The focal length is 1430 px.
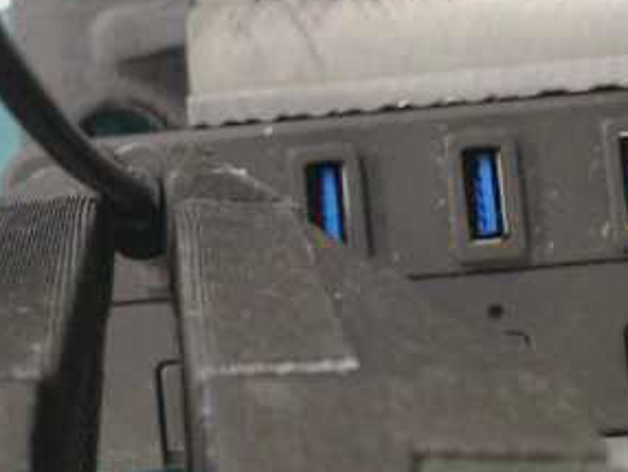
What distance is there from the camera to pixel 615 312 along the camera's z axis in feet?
0.60

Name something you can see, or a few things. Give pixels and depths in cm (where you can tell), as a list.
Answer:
- fixed hub (607, 253): 18.0 cm
- USB (139, 216)

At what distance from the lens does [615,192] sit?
0.18m

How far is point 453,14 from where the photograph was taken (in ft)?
0.59

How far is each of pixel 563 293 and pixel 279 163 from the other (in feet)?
0.13

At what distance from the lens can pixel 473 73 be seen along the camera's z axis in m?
0.19

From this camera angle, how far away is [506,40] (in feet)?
0.61

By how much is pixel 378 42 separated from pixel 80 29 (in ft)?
0.17

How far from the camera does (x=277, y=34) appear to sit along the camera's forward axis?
180mm

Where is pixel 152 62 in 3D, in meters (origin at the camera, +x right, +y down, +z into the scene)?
(-0.024, -0.026, 0.209)

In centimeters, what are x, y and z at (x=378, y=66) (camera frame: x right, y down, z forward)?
(0.8, -2.2, 18.4)

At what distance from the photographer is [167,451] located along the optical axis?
0.597 feet

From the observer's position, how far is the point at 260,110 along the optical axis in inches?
7.22
